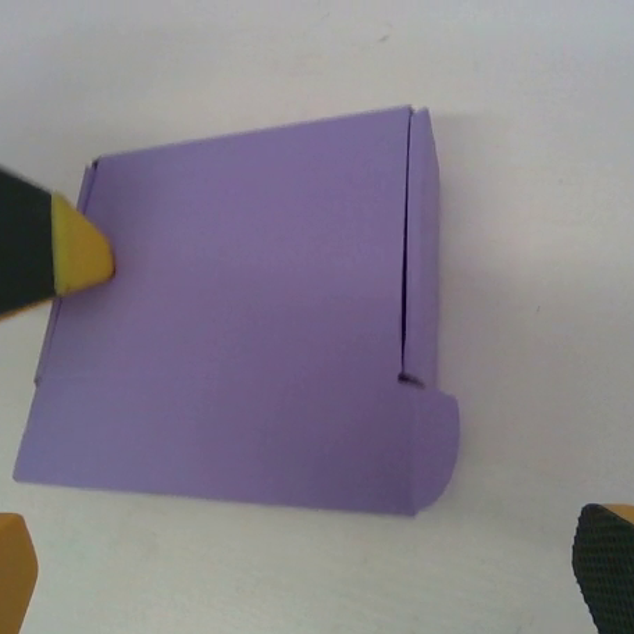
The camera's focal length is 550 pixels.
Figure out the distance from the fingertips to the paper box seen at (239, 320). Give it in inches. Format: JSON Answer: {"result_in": 4.0}
